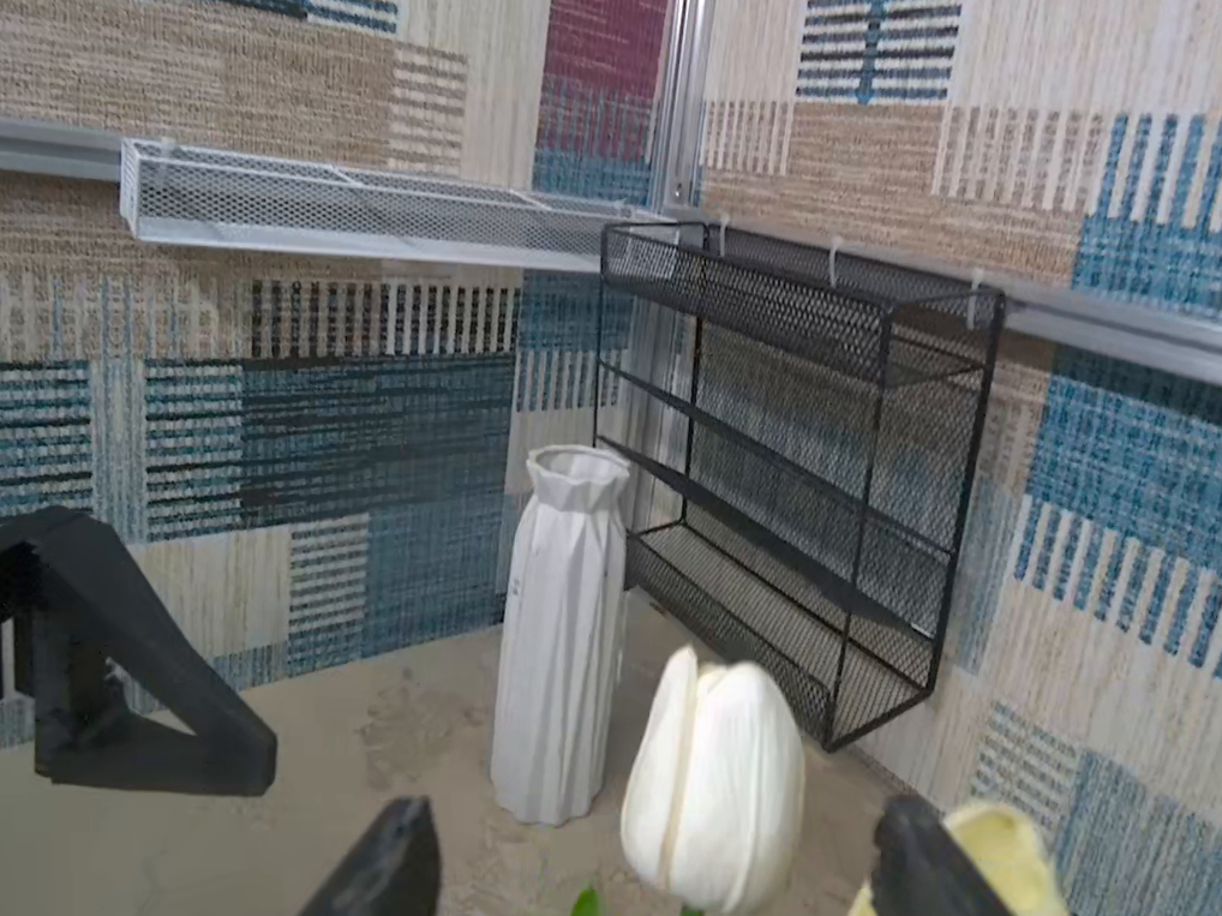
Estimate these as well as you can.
breadth of the tall white tulip at [712, 812]:
0.034 m
the tall white tulip at [712, 812] depth value:
0.155 m
